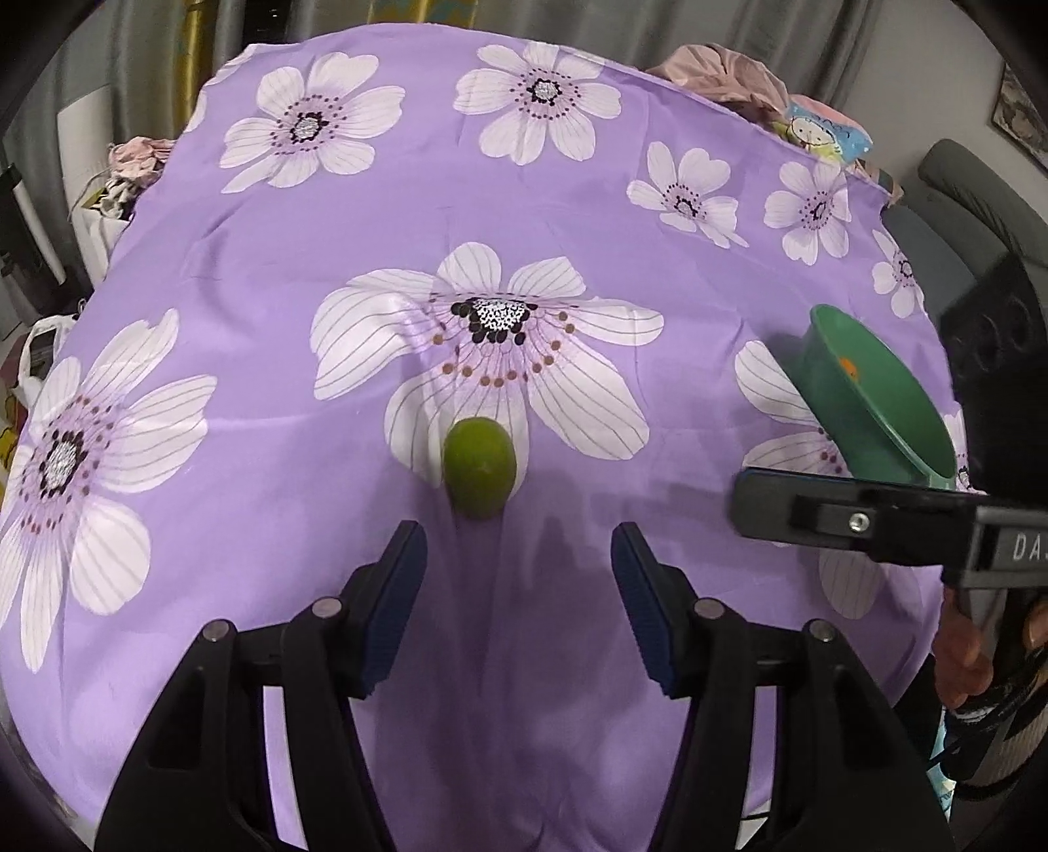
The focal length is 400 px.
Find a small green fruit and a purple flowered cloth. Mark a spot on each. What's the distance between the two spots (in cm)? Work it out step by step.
Small green fruit: pixel (480, 469), depth ≈ 16.9 cm
Purple flowered cloth: pixel (393, 197), depth ≈ 35.9 cm
Gap across the image ≈ 28.8 cm
Depth gap = 35.9 - 16.9 = 19.0 cm
Total distance = √(gap across the image² + depth gap²) = √(28.8² + 19.0²) = 34.5 cm
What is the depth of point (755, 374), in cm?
27.2
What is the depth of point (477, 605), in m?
0.154
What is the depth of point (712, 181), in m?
0.552
